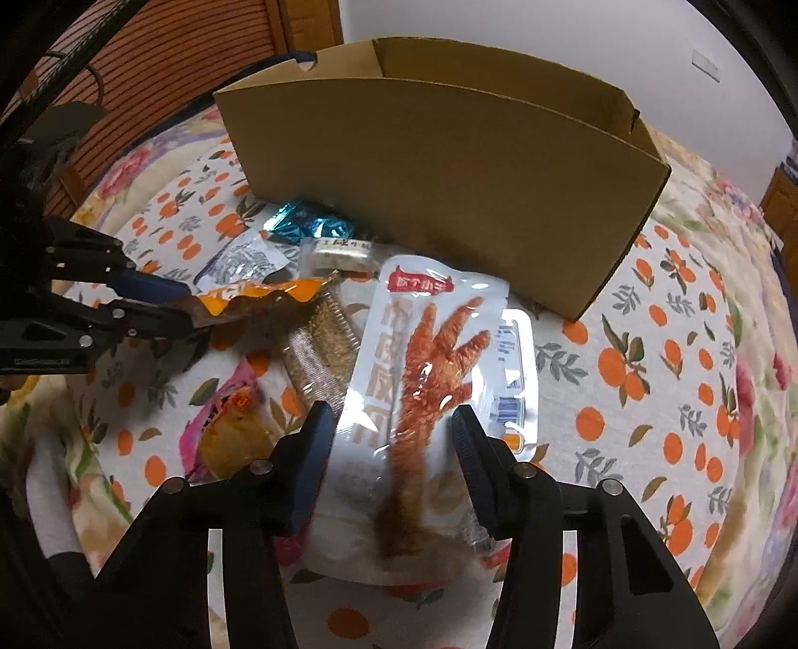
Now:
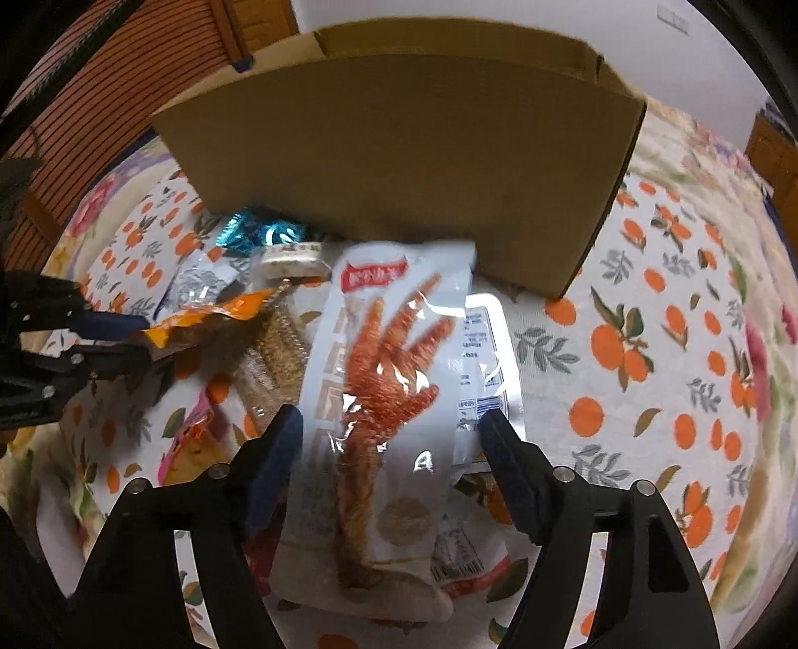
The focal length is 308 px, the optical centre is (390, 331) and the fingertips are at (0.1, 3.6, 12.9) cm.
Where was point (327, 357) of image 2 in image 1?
[376, 344]
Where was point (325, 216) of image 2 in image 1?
[373, 219]
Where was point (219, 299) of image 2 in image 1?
[266, 281]
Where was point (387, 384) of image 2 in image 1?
[440, 374]
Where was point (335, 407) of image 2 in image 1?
[383, 388]
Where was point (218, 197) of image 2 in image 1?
[267, 183]
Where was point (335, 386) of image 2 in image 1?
[383, 370]
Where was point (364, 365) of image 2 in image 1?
[423, 355]
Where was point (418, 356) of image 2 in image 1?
[465, 356]
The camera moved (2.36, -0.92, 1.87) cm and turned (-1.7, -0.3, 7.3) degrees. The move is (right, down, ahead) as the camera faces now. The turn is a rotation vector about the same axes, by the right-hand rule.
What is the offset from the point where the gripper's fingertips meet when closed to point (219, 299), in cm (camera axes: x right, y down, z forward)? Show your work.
Same point in image 1: (266, 281)
Lens distortion: too large to triangulate
Estimated depth ~ 17.9 cm
Right of the camera ~ -11.3 cm
Down from the camera ~ -2.1 cm
Offset = (right, down, depth) - fingertips = (-11.3, -2.1, 17.9) - (0.1, 3.6, 12.9) = (-11.4, -5.7, 5.0) cm
Is that point where the fingertips would close? no
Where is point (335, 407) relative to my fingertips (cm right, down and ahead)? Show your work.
Same point in image 1: (383, 388)
Lens distortion: small
Corrected for the turn = (383, 388) rotated by (1.7, 0.3, -7.3) degrees = (391, 379)
Parallax in x = 391 - 335 = 56 px
Pixels from centre = 391 - 390 = 1 px
Depth = (focal length * move right - pixels from centre * move ahead) / parallax = (308 * 2.36 - 1 * 1.87) / 56 = (726.88 - 1.87) / 56 = 725.01 / 56 = 12.9 cm
Right of the camera ~ -2.4 cm
Down from the camera ~ 3.3 cm
Offset = (right, down, depth) - fingertips = (-2.4, 3.3, 12.9) - (0.1, 3.6, 12.9) = (-2.5, -0.3, 0.0) cm
Is that point where the fingertips would close? maybe
